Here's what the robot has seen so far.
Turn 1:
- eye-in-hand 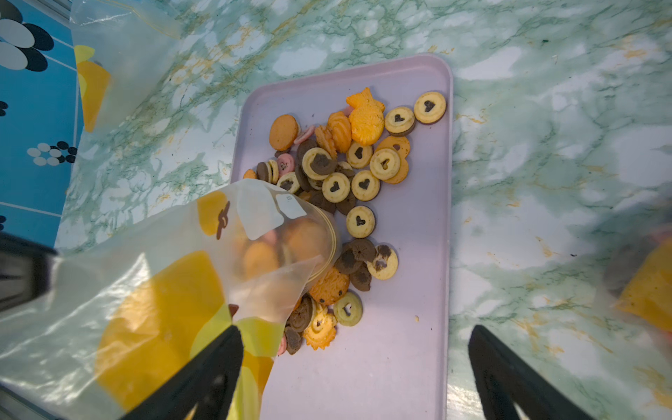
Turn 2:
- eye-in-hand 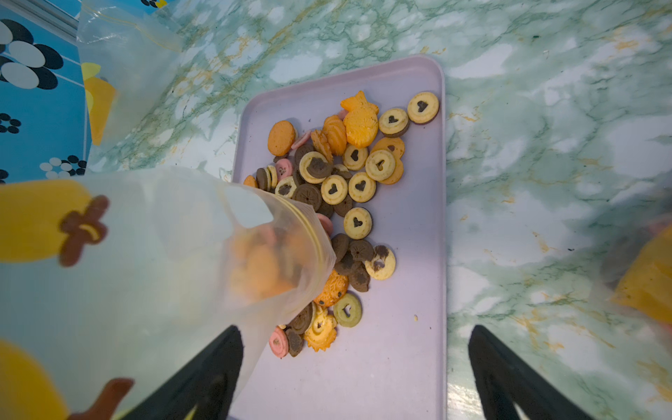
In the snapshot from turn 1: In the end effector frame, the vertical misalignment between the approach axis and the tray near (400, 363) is 0.122 metres down.
